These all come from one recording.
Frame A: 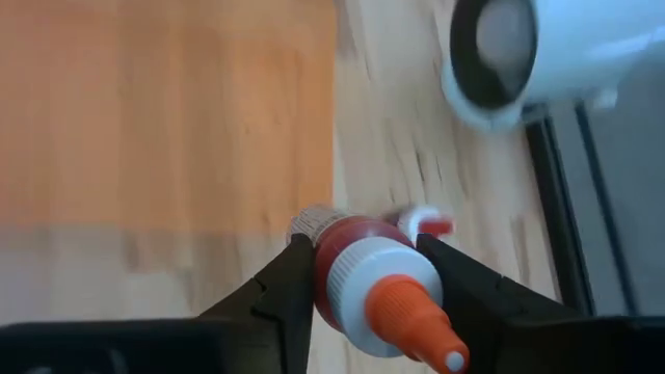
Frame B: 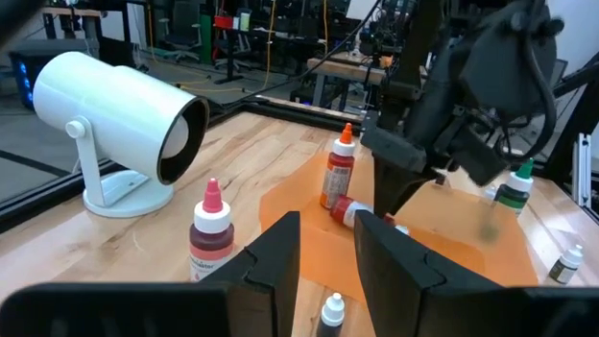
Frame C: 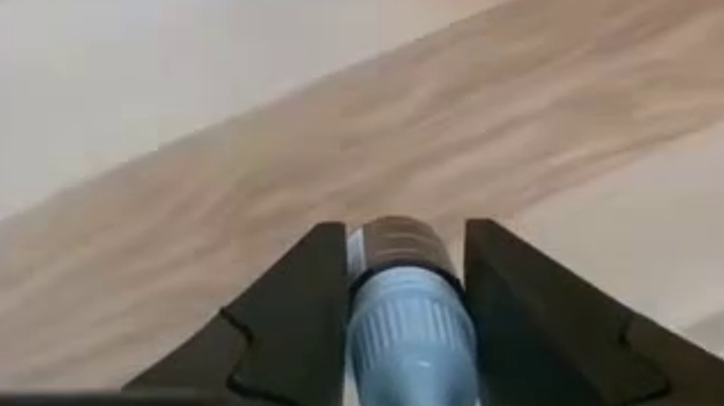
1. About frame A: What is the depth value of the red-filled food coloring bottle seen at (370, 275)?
~8.0 centimeters
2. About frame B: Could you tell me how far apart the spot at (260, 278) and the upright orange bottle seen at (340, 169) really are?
~34.7 centimeters
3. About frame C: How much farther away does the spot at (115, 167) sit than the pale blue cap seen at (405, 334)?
~7.8 centimeters
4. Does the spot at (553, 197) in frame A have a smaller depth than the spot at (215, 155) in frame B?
Yes
